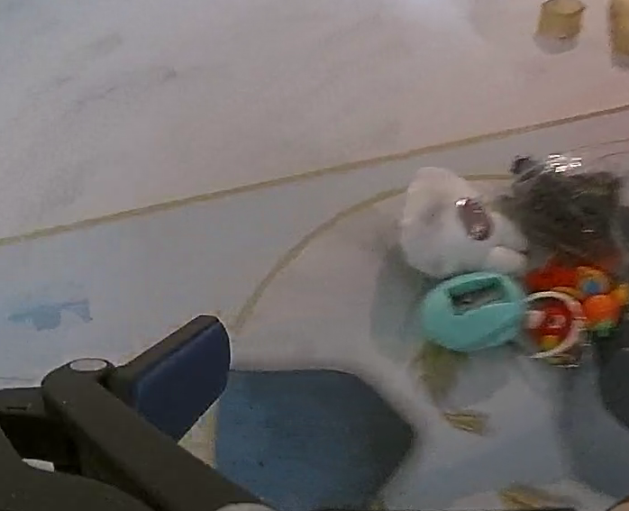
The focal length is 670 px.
<question>Depth ordering question: the surface at [347, 14] in front of the surface at [483, 159] relative to the camera? Write 1 for yes and 0 for no.</question>
<answer>0</answer>
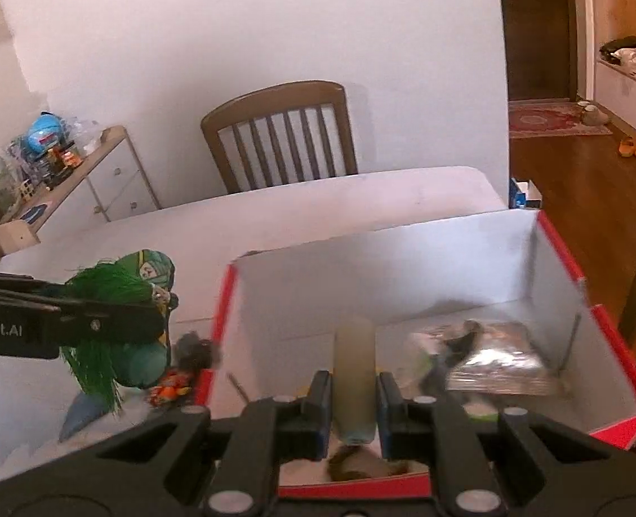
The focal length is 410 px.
<question>Depth ordering question: the surface at [178, 454] in front of the surface at [111, 134] relative to the camera? Write 1 for yes and 0 for no.</question>
<answer>1</answer>
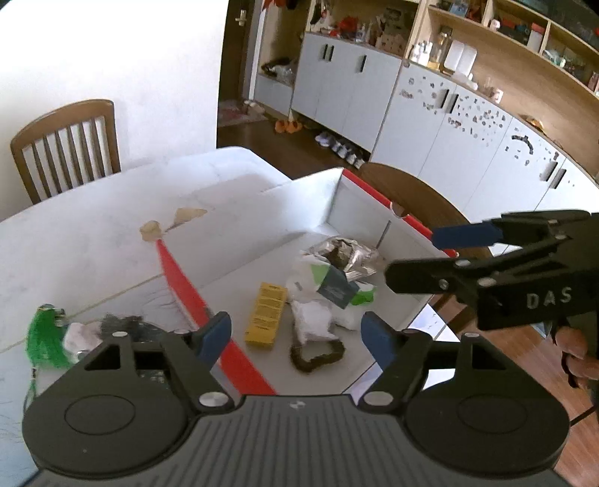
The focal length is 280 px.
<question>Depth ordering question: the surface at [331, 206] in front of the surface at [495, 209] relative to the camera? Write 1 for yes and 0 for no.</question>
<answer>1</answer>
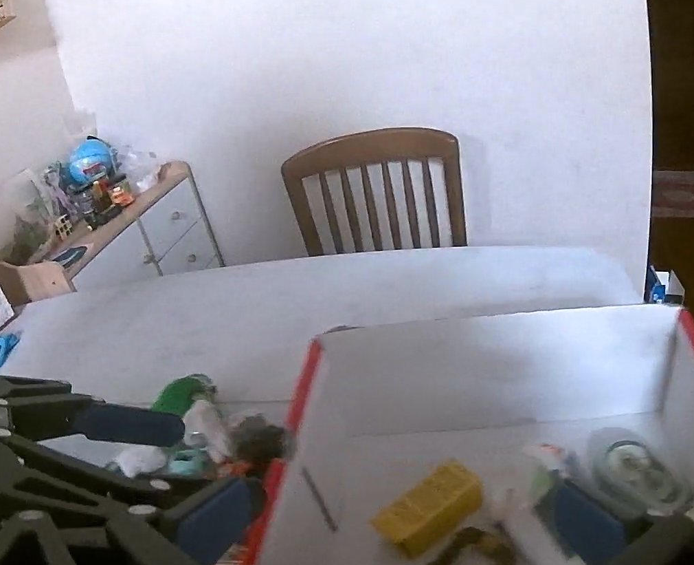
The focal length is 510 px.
<question>Depth ordering question: the surface at [648, 201] in front of the surface at [382, 257] relative to the camera? Write 1 for yes and 0 for no.</question>
<answer>0</answer>
